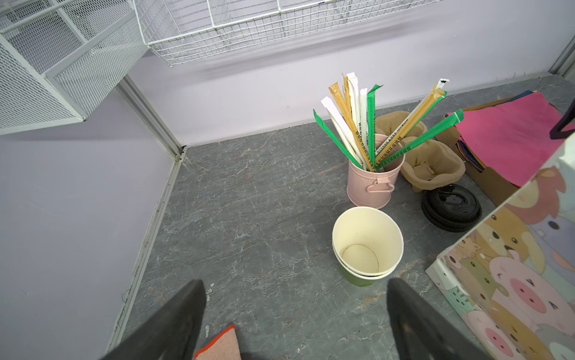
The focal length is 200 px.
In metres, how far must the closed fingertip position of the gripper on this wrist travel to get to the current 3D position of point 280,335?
0.299

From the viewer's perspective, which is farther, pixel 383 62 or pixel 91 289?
pixel 383 62

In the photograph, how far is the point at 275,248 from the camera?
1.351 feet

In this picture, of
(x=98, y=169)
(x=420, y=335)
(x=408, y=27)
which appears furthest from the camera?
(x=408, y=27)

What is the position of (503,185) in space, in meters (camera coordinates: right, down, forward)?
(0.381, 0.013, 0.359)

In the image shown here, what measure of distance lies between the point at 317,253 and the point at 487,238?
9.84 inches

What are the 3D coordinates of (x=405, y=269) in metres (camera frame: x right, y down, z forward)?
(0.201, 0.149, 0.350)

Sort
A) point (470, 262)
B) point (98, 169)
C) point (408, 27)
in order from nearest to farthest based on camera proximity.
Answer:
point (470, 262) → point (98, 169) → point (408, 27)

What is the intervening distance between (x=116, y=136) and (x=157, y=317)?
0.592 m

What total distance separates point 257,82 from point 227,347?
0.559 m

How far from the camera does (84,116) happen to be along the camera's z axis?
27.3 centimetres

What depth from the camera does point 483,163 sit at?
0.385 m

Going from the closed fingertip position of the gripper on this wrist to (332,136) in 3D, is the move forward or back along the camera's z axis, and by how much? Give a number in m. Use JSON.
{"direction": "forward", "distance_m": 0.224}

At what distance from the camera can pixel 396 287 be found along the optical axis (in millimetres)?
87

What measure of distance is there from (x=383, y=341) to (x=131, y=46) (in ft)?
2.080

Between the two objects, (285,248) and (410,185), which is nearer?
(285,248)

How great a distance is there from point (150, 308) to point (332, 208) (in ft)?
1.330

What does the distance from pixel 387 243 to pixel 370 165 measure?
5.44 inches

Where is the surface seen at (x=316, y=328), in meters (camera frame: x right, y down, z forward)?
(0.042, 0.227, 0.324)

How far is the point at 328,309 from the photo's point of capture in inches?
13.22

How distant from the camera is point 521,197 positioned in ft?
0.538

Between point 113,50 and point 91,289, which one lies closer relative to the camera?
point 113,50

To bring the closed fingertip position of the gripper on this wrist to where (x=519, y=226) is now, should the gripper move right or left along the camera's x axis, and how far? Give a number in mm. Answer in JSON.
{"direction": "right", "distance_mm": 198}

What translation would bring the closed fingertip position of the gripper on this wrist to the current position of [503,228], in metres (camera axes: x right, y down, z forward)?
(0.199, -0.006, 0.092)

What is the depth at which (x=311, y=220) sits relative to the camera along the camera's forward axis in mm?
434

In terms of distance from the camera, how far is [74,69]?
270 mm

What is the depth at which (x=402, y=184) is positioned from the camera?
44.2cm
